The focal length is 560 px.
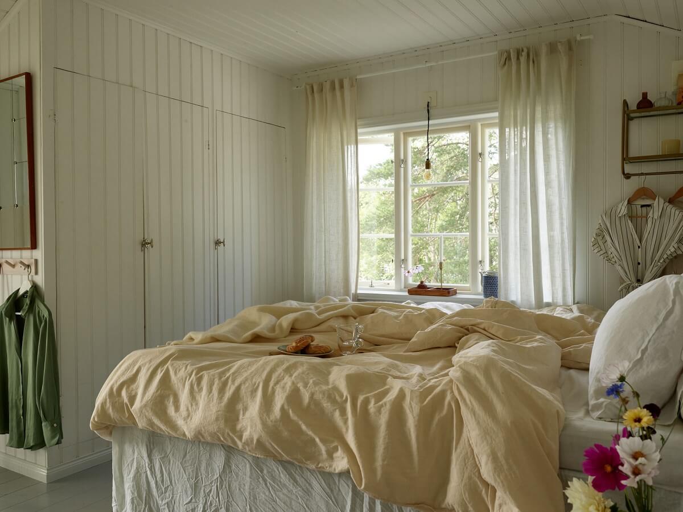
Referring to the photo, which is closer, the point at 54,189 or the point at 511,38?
the point at 54,189

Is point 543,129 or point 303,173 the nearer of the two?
point 543,129

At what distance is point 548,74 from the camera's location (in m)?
3.65

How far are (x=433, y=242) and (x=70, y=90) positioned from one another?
8.87ft

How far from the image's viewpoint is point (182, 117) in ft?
12.6

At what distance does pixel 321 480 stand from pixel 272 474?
19cm

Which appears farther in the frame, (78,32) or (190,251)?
(190,251)

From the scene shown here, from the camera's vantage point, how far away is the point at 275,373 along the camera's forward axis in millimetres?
1879

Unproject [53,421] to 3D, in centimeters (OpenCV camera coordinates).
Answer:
(-150, 86, 291)

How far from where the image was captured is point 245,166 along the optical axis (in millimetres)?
4387

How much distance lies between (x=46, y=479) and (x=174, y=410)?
1.51 meters

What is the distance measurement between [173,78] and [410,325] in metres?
2.44

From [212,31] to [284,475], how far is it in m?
3.05

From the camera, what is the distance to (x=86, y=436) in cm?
317

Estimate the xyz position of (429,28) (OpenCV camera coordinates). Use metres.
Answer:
(0.59, -1.54, 3.76)

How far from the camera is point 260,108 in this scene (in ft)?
14.9

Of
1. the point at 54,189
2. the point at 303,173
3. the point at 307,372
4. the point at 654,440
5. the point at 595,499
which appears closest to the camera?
the point at 595,499

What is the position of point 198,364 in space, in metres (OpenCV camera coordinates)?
(-0.53, 0.40, 2.05)

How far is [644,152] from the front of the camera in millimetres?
3406

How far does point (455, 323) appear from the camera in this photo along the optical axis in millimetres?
2297

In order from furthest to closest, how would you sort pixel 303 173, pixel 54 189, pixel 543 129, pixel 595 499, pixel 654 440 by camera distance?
pixel 303 173, pixel 543 129, pixel 54 189, pixel 654 440, pixel 595 499

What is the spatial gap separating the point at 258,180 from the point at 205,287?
41.1 inches

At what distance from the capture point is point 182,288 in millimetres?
3822
